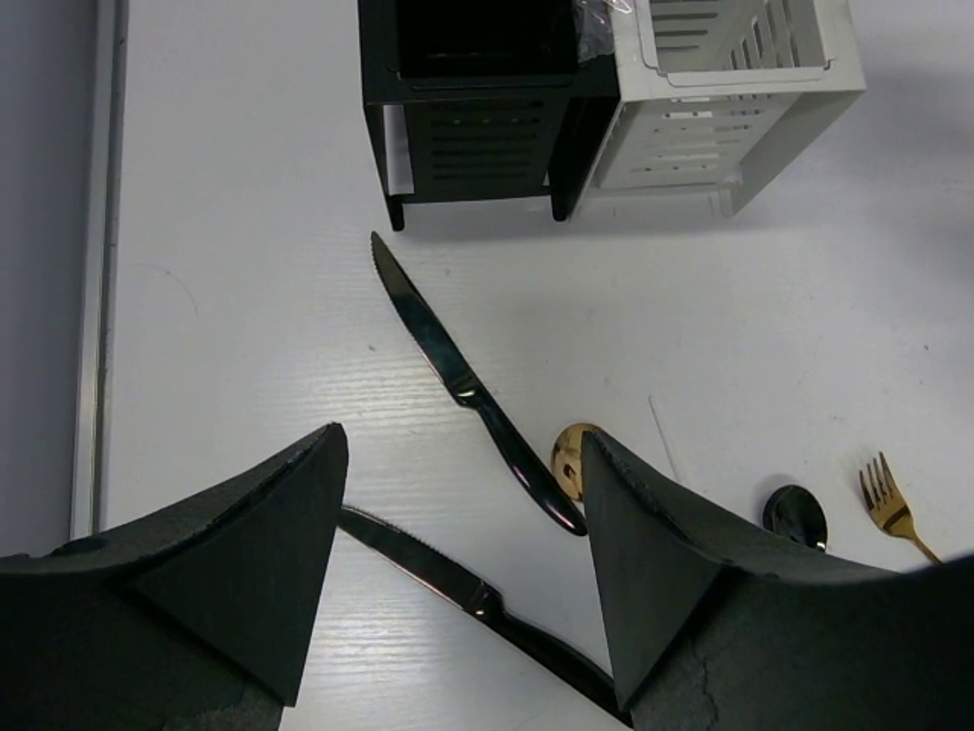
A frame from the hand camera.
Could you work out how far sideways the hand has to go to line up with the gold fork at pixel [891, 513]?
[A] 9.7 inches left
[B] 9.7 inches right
B
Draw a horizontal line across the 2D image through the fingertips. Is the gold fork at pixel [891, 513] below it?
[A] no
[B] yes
B
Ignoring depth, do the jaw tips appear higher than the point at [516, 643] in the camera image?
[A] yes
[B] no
A
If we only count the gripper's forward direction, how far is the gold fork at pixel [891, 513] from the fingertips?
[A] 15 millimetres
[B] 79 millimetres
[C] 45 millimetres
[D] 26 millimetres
B
